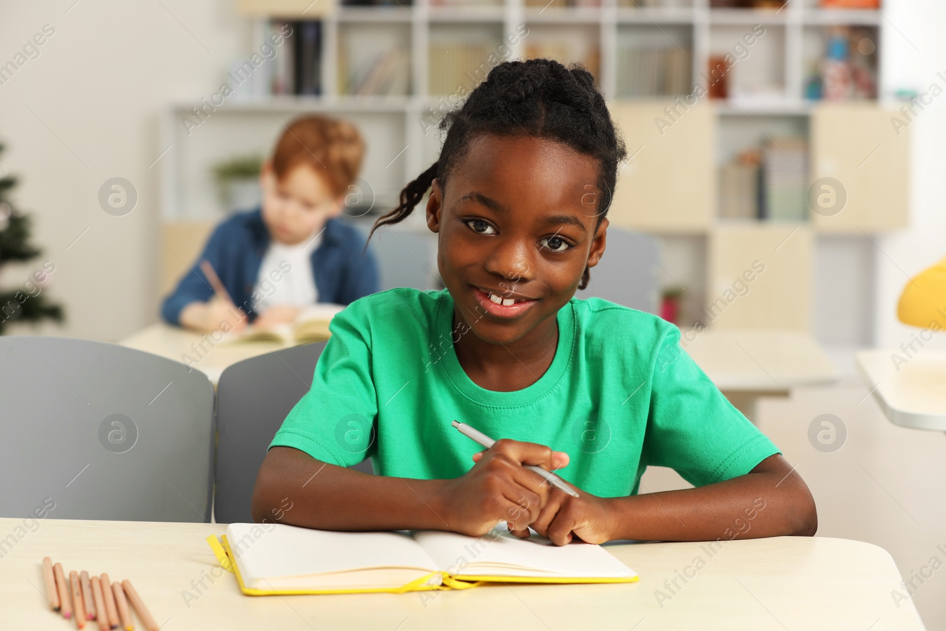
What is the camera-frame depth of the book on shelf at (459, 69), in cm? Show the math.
Opposite edges: (429, 52), (496, 52)
Actual size across the line of sight ~ 18.5 cm
Size in the image = 496 - 429 = 67 px
Focal length ~ 2120 px
Depth = focal length * actual size / size in the image = 2120 * 18.5 / 67 = 585.4 cm
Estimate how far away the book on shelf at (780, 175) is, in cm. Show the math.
Opposite edges: (784, 138), (783, 221)
Actual size across the line of sight ~ 22.9 cm
Size in the image = sqrt((784 - 783)**2 + (221 - 138)**2) = 83 px
Depth = focal length * actual size / size in the image = 2120 * 22.9 / 83 = 584.9 cm
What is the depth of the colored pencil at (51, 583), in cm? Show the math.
Opposite edges: (45, 556), (55, 610)
Actual size across the line of sight ~ 4.1 cm
Size in the image = sqrt((55 - 45)**2 + (610 - 556)**2) = 55 px
Depth = focal length * actual size / size in the image = 2120 * 4.1 / 55 = 158.0 cm
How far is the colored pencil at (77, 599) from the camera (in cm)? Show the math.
Opposite edges: (73, 570), (81, 629)
Actual size across the line of sight ~ 4.4 cm
Size in the image = sqrt((81 - 73)**2 + (629 - 570)**2) = 60 px
Depth = focal length * actual size / size in the image = 2120 * 4.4 / 60 = 155.5 cm
